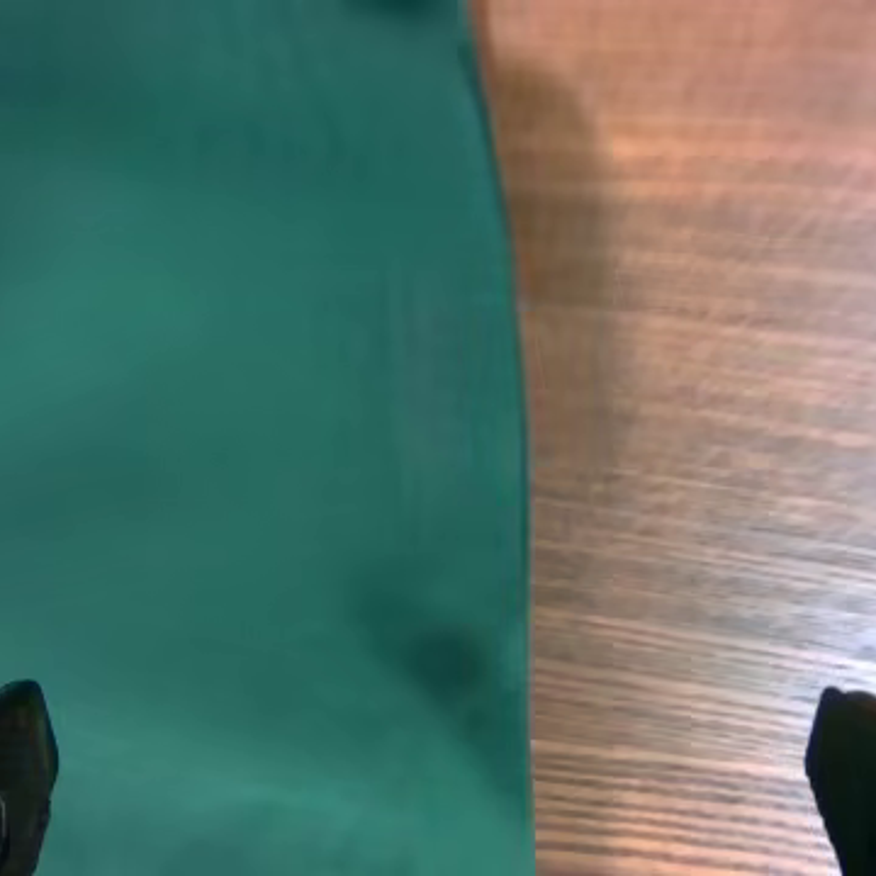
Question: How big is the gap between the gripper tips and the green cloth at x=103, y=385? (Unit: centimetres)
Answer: 10.9 centimeters.

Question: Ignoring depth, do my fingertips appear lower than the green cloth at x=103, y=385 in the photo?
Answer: Yes.

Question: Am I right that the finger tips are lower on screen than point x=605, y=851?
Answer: No.

